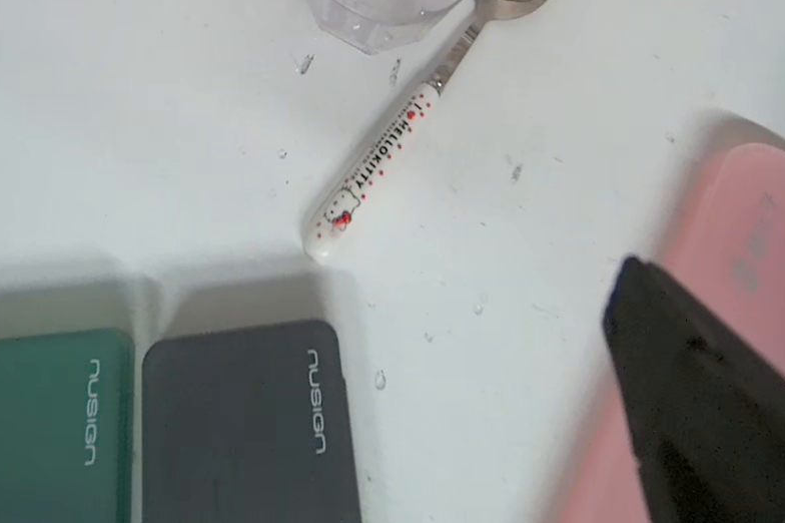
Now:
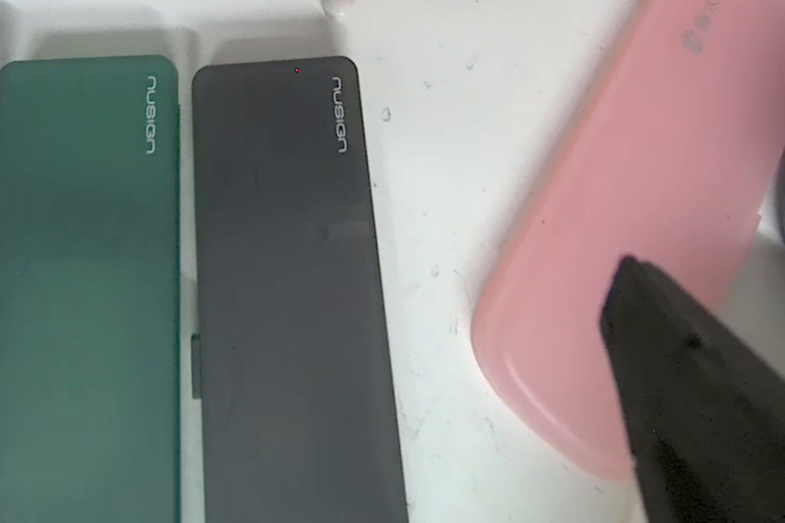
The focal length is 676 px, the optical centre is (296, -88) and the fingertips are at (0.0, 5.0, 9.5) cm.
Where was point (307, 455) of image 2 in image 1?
out of view
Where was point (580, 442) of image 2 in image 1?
out of view
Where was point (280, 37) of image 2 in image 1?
[254, 282]
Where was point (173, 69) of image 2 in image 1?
[128, 337]
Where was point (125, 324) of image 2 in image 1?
out of view
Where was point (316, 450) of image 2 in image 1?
out of view
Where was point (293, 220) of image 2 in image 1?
out of view
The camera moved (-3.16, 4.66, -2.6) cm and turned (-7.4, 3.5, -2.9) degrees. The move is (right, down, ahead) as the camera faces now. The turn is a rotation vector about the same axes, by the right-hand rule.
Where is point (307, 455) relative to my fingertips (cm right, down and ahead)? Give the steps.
Match in image 1: out of view, so can't triangulate
Estimated depth ≈ 23.1 cm
Right of the camera ≈ 0.4 cm
Down from the camera ≈ 17.4 cm
From the fingertips = (right, down, depth) - fingertips = (0.4, 17.4, 23.1) - (0.0, 5.0, 9.5) = (0.4, 12.4, 13.6) cm
Is that point where the fingertips would close? no
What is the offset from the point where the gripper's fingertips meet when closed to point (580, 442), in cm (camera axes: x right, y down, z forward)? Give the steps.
Match in image 1: out of view, so can't triangulate
Estimated depth ≈ 25.1 cm
Right of the camera ≈ 10.6 cm
Down from the camera ≈ 18.5 cm
From the fingertips = (right, down, depth) - fingertips = (10.6, 18.5, 25.1) - (0.0, 5.0, 9.5) = (10.6, 13.5, 15.6) cm
Is that point where the fingertips would close? no
